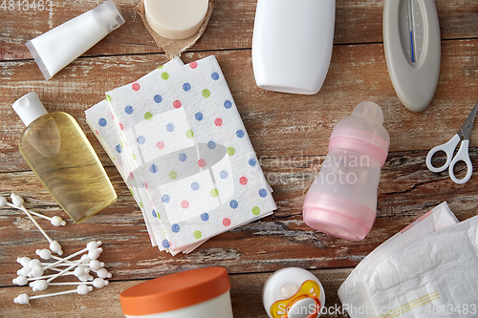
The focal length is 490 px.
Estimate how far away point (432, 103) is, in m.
0.486
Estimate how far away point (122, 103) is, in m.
0.455
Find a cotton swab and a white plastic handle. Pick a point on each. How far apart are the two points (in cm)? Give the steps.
Cotton swab: pixel (77, 290), depth ≈ 46.1 cm
White plastic handle: pixel (464, 159), depth ≈ 48.2 cm
Difference in the image plane ≈ 39.3 cm
Depth difference = 48.2 - 46.1 = 2.1 cm
Distance = sqrt(difference in the image plane^2 + depth difference^2) = sqrt(39.3^2 + 2.1^2) = 39.4 cm
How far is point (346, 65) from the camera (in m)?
0.485
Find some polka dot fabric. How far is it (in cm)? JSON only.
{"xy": [184, 154], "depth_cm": 46.3}
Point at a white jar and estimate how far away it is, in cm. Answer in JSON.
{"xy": [181, 296], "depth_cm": 39.5}
